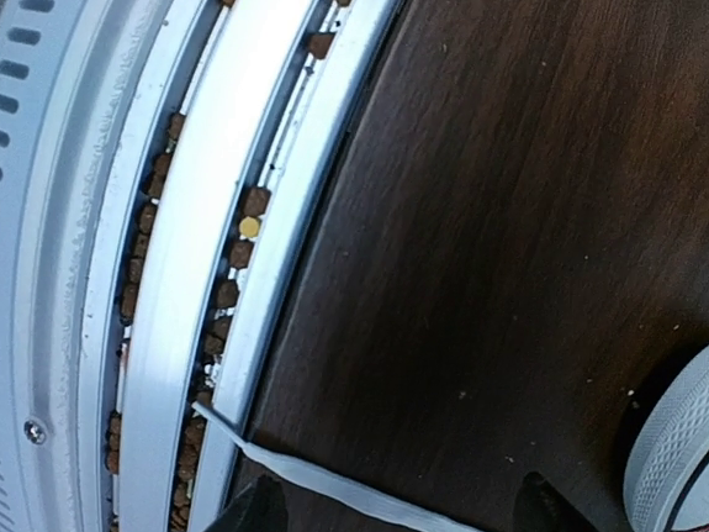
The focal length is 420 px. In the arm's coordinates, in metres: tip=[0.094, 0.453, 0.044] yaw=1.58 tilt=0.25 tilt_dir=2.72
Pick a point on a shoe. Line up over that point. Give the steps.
Shoe: at (702, 491)
Spot straight below the gripper: (387, 433)
Error right in the image ~ 0.096 m
Error up in the image ~ -0.016 m
Image right, in the arm's axes = (cos(yaw), sin(yaw)) = (cos(1.58), sin(1.58)) = (-0.009, 1.000)
Image up, in the arm's axes = (-sin(yaw), cos(yaw)) = (-1.000, -0.009)
Move = error right * image right + error up * image up = 0.096 * (-0.009, 1.000) + (-0.016) * (-1.000, -0.009) = (0.015, 0.096) m
Target = tip + move = (0.094, 0.453) + (0.015, 0.096) = (0.109, 0.549) m
Length of the move = sqrt(0.015**2 + 0.096**2) = 0.097 m
Already lined up (within 0.02 m)? 0.097 >= 0.02, so no
